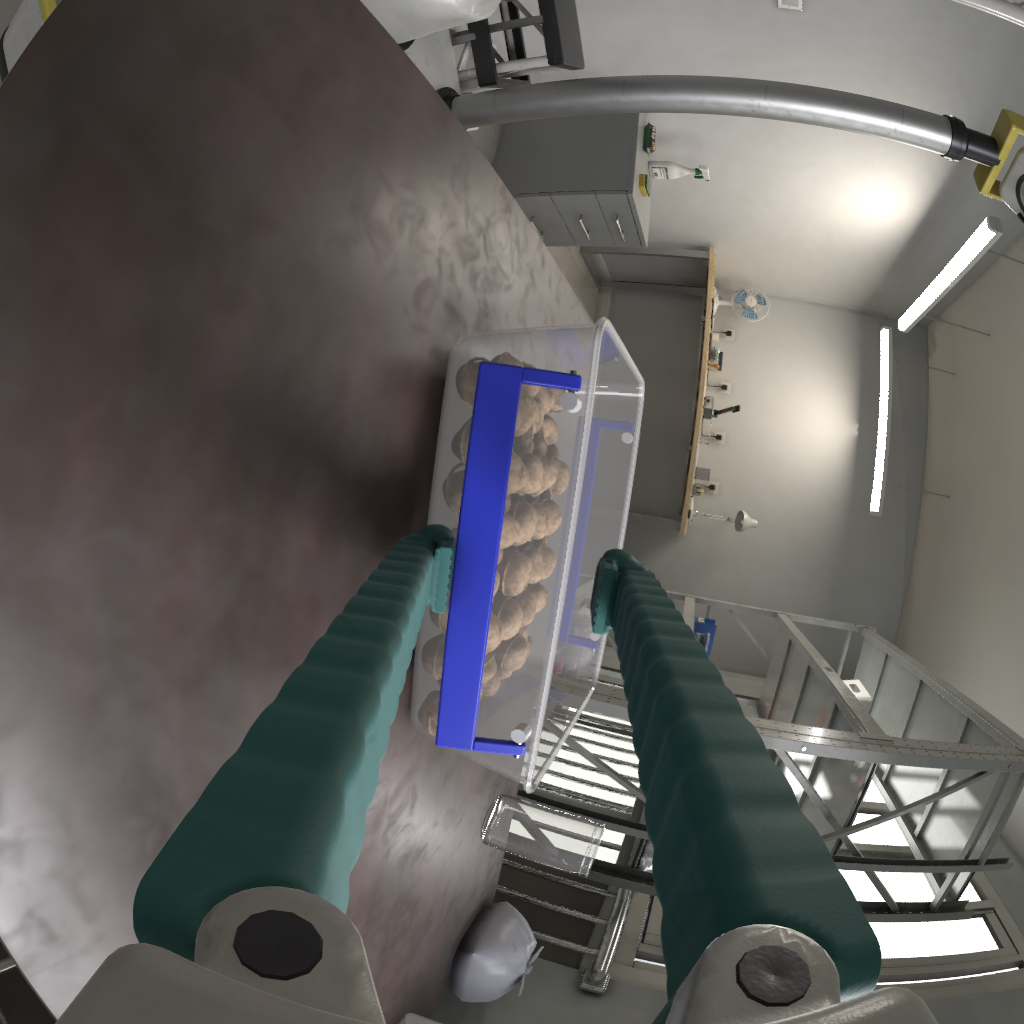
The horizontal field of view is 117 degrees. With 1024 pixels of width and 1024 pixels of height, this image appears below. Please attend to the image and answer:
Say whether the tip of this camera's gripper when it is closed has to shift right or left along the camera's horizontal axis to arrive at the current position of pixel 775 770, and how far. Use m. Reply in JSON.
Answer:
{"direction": "right", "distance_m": 0.047}

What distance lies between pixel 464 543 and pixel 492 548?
17 mm

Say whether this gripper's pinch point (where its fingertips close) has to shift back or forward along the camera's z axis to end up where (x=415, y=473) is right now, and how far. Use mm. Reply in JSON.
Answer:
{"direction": "forward", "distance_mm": 31}

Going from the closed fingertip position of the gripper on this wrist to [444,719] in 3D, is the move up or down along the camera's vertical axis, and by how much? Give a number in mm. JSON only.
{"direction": "down", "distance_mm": 96}

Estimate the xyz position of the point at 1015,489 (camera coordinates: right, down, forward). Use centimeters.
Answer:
(243.0, -10.9, 154.2)

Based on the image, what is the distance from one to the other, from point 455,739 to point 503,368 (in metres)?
0.24

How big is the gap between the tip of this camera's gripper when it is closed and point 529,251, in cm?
32.2

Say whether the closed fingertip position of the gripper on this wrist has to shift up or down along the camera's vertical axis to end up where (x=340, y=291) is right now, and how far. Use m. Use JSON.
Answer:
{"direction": "up", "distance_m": 0.153}

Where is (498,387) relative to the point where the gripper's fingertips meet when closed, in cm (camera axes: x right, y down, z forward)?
(-1.5, -11.2, -1.6)

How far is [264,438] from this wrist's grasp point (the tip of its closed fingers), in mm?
168

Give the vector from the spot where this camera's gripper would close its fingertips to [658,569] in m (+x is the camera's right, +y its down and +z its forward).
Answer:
(1.019, 0.363, 3.092)

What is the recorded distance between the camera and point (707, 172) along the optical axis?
170.3 cm

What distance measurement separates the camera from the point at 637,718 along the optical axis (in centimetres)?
14.5

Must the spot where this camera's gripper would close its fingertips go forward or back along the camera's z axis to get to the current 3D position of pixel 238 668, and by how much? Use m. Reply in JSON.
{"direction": "back", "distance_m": 0.093}

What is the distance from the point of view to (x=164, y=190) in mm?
126

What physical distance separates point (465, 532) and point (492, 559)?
0.074 feet

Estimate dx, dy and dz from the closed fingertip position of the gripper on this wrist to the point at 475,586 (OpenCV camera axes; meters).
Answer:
(-0.029, 0.005, -0.003)

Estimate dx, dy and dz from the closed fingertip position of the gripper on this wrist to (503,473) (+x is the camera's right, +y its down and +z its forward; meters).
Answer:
(-0.012, -0.062, -0.011)

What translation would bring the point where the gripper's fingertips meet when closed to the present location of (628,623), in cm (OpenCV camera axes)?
(4.2, 0.8, -9.5)

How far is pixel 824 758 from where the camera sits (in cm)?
109.6
